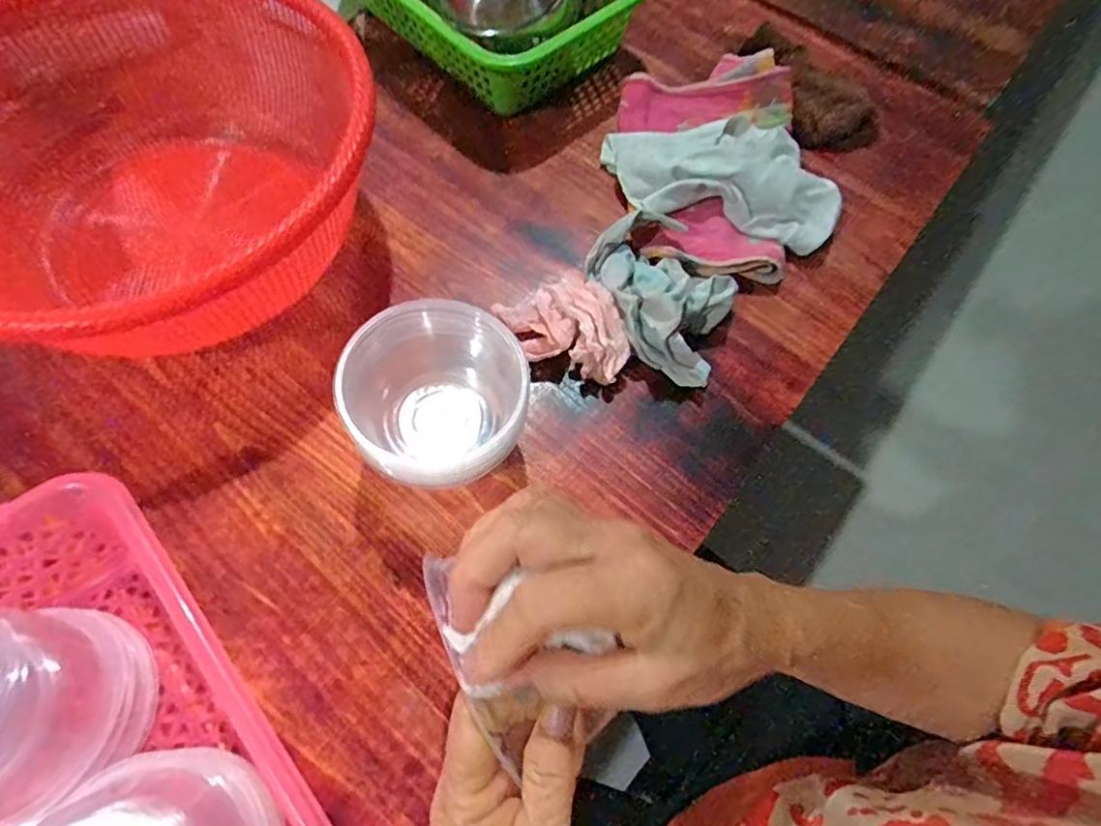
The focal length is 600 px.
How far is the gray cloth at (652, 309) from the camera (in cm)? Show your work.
Endpoints: (590, 250), (711, 372)
Actual size: about 13.6 cm
Size in the image = sqrt((711 - 590)^2 + (372 - 250)^2) = 172 px
Distance from the camera = focal length * actual size / size in the image = 600 * 13.6 / 172 = 47.4 cm
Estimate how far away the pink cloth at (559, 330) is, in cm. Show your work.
Endpoints: (561, 273), (613, 383)
Actual size: about 9.6 cm
Size in the image = sqrt((613 - 561)^2 + (383 - 273)^2) = 122 px
Distance from the camera = focal length * actual size / size in the image = 600 * 9.6 / 122 = 47.2 cm
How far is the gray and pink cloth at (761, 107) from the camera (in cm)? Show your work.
Endpoints: (767, 49), (767, 285)
Actual size: about 21.3 cm
Size in the image = 285 - 49 = 236 px
Distance from the camera = focal length * actual size / size in the image = 600 * 21.3 / 236 = 54.2 cm
